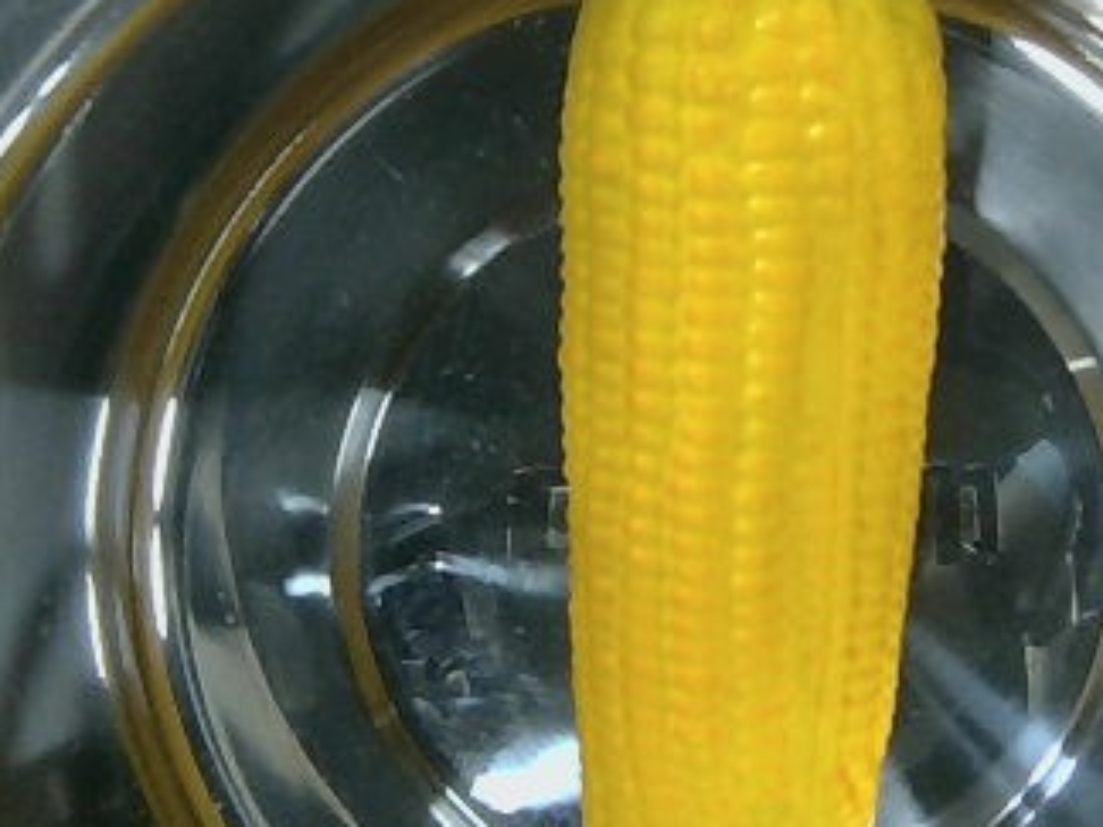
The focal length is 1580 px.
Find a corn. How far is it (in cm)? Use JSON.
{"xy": [750, 158], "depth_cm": 20.8}
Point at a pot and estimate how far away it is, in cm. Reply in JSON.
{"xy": [114, 542], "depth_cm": 26.4}
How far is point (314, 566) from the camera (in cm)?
28.4
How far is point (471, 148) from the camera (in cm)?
26.8
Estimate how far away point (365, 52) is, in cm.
24.5
